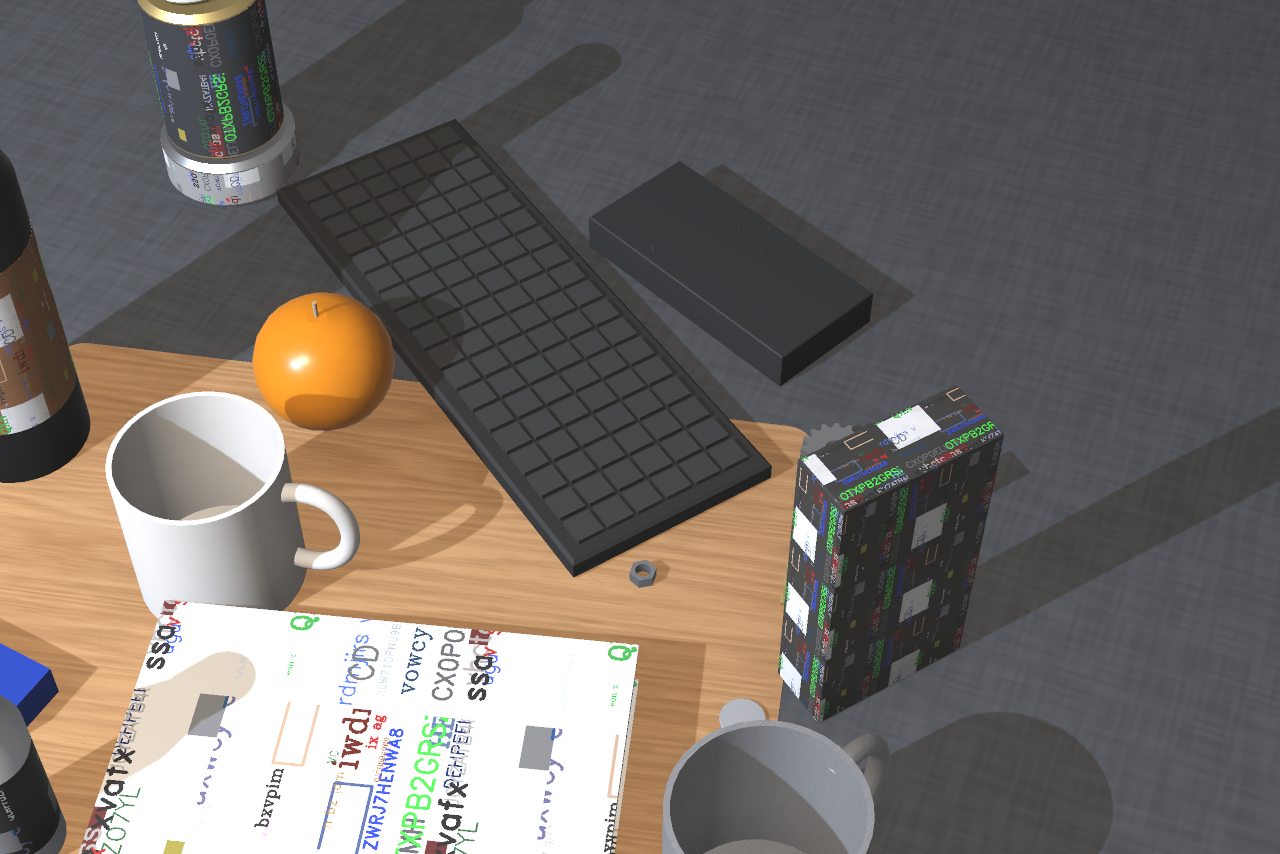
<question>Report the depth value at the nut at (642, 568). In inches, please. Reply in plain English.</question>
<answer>42.0 inches or so.</answer>
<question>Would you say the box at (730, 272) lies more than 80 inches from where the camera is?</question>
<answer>No.</answer>
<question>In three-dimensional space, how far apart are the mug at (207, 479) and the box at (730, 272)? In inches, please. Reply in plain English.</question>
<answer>Around 13.1 inches, point to point.</answer>
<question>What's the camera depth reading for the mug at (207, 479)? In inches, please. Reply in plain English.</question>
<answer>42.3 inches, roughly.</answer>
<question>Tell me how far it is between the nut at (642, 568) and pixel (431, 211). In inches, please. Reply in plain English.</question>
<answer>Somewhere around 11.8 inches.</answer>
